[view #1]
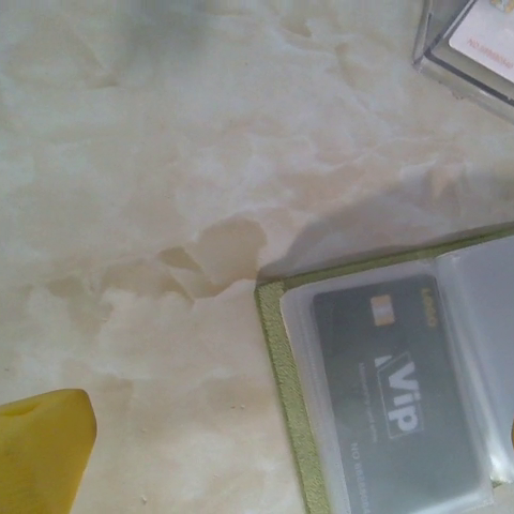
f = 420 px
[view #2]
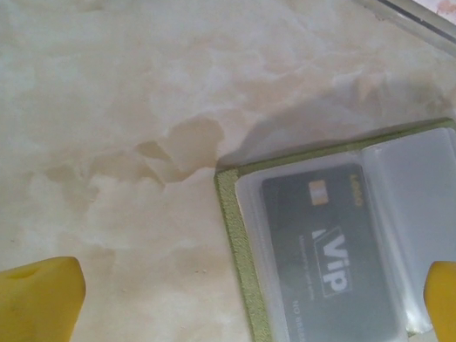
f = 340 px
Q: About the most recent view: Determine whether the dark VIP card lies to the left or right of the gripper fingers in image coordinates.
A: right
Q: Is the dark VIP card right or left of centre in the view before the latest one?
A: right
